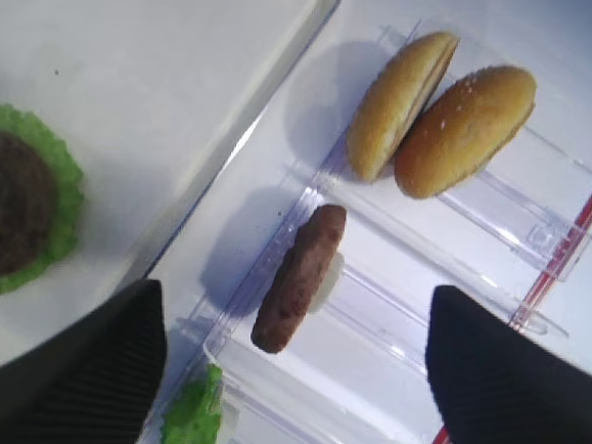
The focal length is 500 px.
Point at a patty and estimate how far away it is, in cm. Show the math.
Position in the image: (15, 190)
Opposite edges: (15, 136), (15, 271)
Apparent size = 271 - 136 = 135 px
True size ≈ 7.7 cm
Depth = focal length · true size / apparent size = 500 · 7.7 / 135 = 28.5 cm
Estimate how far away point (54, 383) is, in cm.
7.1
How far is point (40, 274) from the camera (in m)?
0.30
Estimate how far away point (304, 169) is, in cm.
33.6
